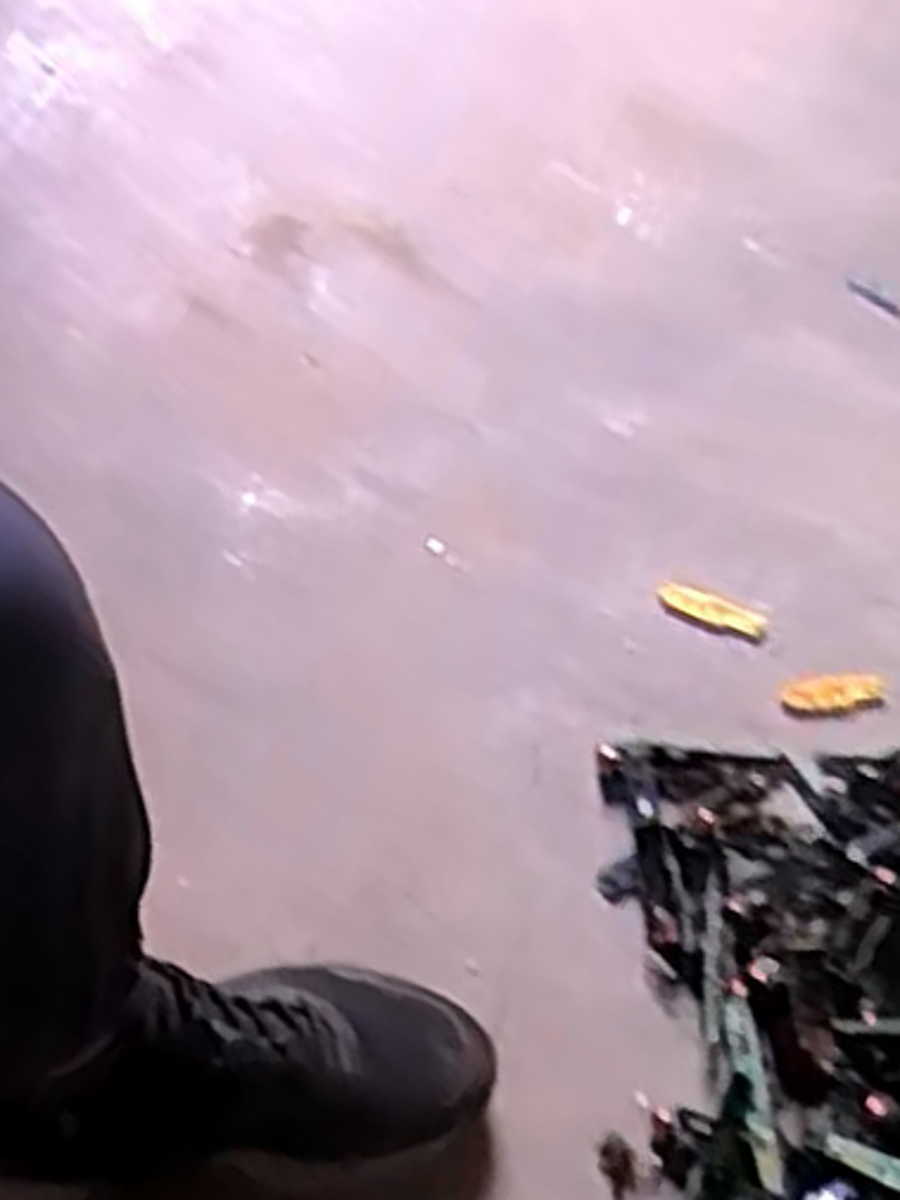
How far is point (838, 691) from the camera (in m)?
0.86
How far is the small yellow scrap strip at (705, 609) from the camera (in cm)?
89.2
